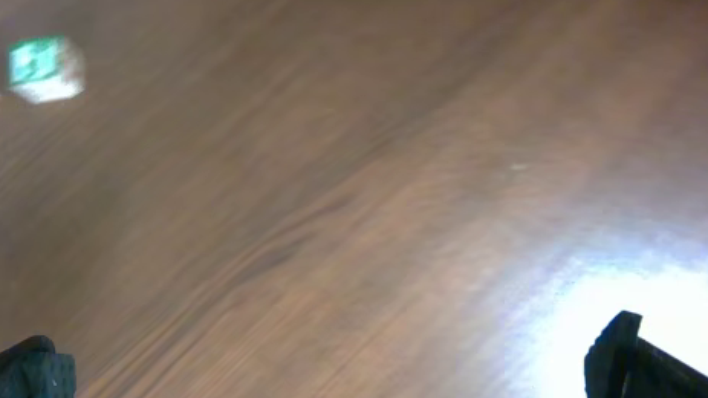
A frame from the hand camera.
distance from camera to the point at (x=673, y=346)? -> approx. 33.0 cm
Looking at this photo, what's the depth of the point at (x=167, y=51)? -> approx. 34.2 cm
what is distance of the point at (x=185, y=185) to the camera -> approx. 32.7 cm
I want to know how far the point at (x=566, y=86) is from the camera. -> approx. 35.5 cm
